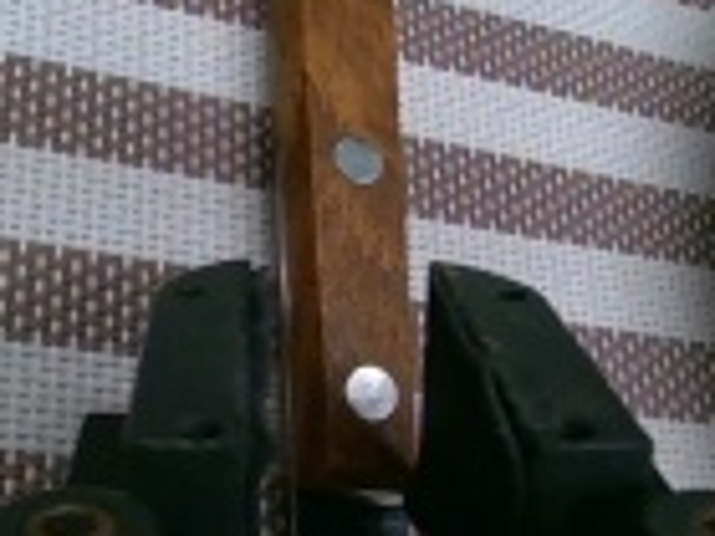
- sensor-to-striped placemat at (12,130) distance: 5 in
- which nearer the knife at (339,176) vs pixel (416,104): the knife at (339,176)
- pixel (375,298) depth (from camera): 4 in
